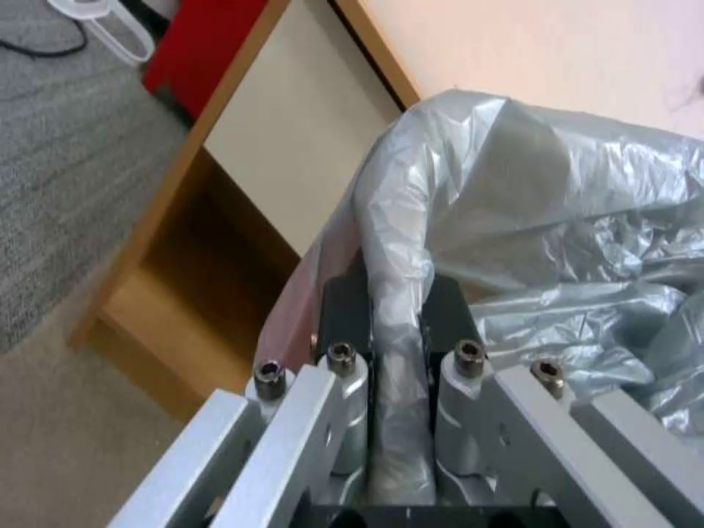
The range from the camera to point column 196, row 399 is 46.0 cm.
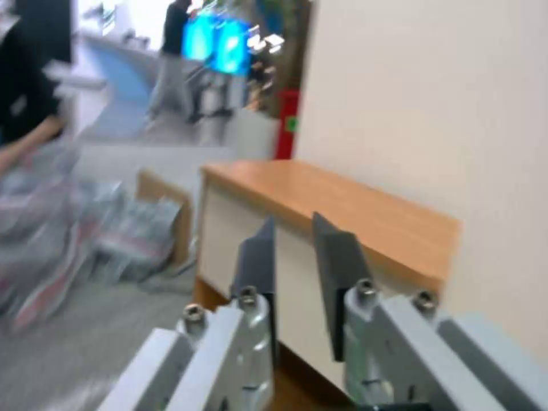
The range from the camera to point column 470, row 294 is 59.6 cm.
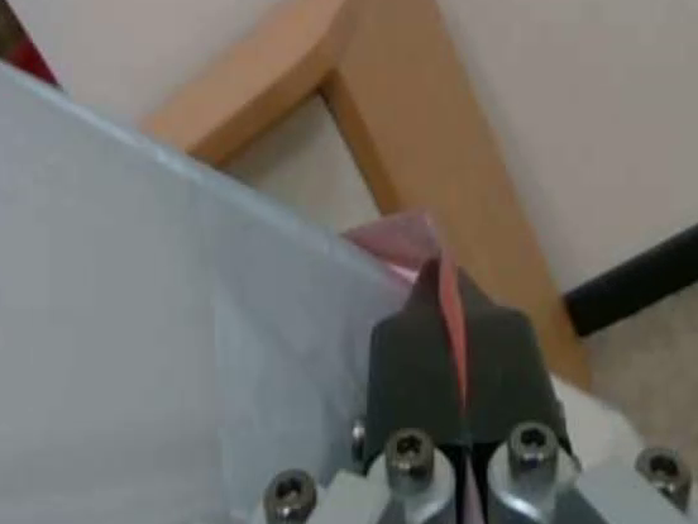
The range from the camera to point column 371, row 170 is 33.5 cm.
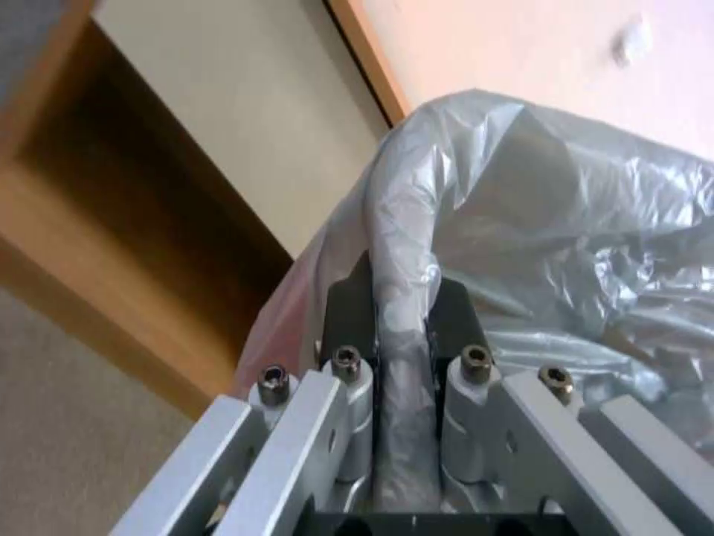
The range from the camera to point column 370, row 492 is 10.1 cm.
